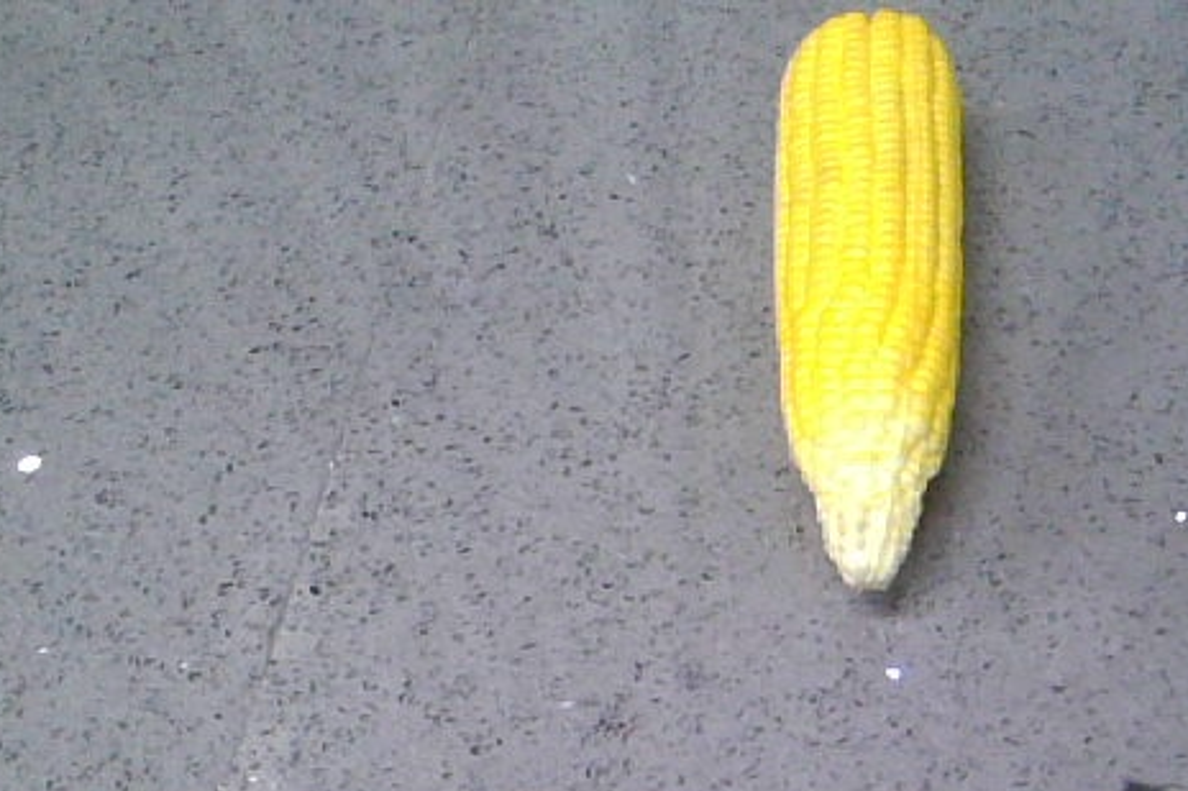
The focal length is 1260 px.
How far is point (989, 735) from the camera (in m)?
0.289
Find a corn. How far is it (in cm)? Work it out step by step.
Pixel: (869, 172)
Edge pixels: (777, 299), (961, 299)
Apparent size = 961 − 777 = 184 px
Real size ≈ 4.6 cm
Depth = focal length × real size ÷ apparent size = 1260 × 4.6 ÷ 184 = 31.5 cm
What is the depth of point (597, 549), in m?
0.318
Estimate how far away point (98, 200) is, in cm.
38.7
